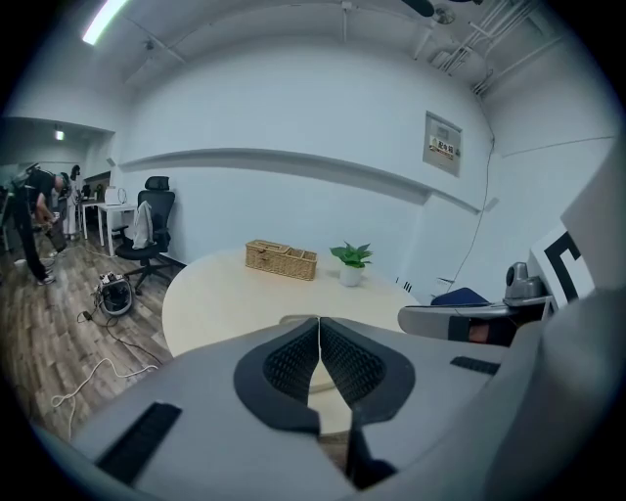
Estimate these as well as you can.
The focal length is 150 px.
**Looking at this photo, what's the depth of pixel 224,237 (m)? Number only.**
1.455

**What's the depth of pixel 238,143 in this frame (m)? Number only.**
1.087

**From where the camera stands, is pixel 335,126 or pixel 347,317 closer?**
pixel 347,317

**Distance from camera: which is greater, pixel 291,240 or pixel 348,152?**
pixel 291,240

**Distance of pixel 347,317 relative to pixel 352,189 (m)? Number only.**
1.139

